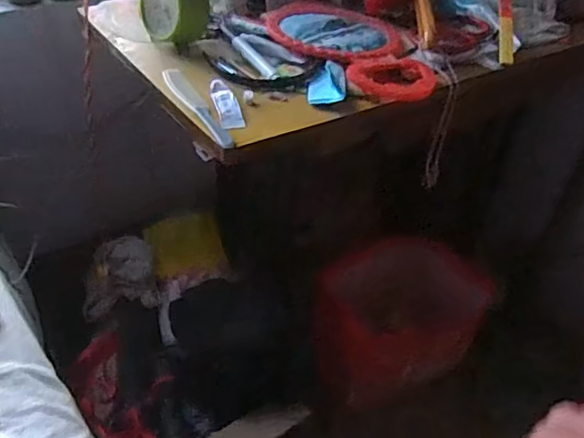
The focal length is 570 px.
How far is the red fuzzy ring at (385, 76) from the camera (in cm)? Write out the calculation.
Edge pixels: (346, 79), (436, 77)
Physical size ≈ 10.4 cm
Size in the image = sqrt((436 - 346)^2 + (79 - 77)^2) = 90 px
Depth = focal length * physical size / size in the image = 570 * 10.4 / 90 = 65.9 cm
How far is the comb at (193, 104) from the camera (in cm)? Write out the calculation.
Edge pixels: (165, 69), (230, 148)
Physical size ≈ 10.9 cm
Size in the image = sqrt((230 - 165)^2 + (148 - 69)^2) = 102 px
Depth = focal length * physical size / size in the image = 570 * 10.9 / 102 = 60.9 cm
